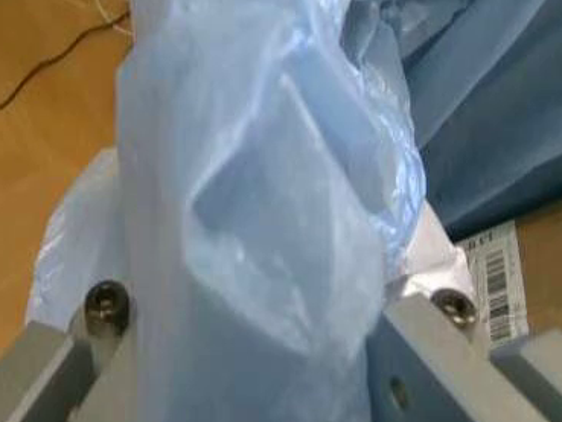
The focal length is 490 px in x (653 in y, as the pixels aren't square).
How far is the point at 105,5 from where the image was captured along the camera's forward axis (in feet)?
4.114

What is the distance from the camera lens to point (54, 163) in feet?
3.327

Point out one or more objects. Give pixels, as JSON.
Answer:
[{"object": "bag", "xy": [256, 168]}]

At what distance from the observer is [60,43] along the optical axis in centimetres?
114.2

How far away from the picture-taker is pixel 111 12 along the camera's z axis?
125.3 cm
